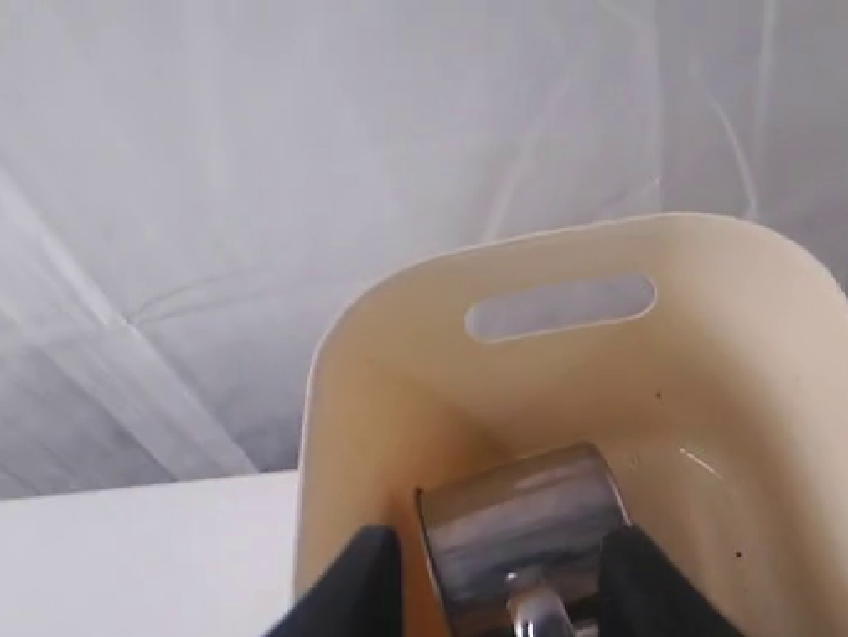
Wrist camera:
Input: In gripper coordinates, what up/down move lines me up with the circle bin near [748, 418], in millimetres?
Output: Down: 73 millimetres
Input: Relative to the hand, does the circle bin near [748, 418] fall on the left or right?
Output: Right
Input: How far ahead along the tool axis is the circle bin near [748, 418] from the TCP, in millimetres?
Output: 223 millimetres
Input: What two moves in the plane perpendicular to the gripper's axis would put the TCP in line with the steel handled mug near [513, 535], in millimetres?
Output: Right: 7 millimetres, down: 95 millimetres
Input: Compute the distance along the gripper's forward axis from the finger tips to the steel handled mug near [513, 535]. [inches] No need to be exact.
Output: 6 inches
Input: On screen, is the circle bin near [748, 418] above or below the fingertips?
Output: Above
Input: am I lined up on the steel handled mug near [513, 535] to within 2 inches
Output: No
